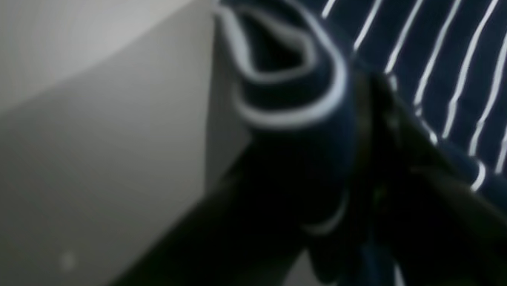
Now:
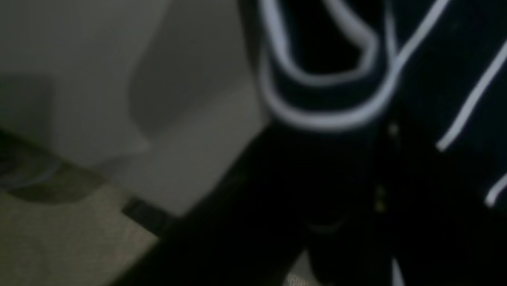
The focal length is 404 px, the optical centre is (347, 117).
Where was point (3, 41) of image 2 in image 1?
out of view
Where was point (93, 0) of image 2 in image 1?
out of view
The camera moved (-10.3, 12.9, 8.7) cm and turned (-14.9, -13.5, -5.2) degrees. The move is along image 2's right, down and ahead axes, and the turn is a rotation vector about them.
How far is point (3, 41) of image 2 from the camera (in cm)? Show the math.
Match in image 1: out of view, so can't triangulate
Depth by eye ~ 9.9 cm
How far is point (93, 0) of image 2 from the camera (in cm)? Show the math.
Match in image 1: out of view, so can't triangulate
Depth by eye ~ 10.1 cm
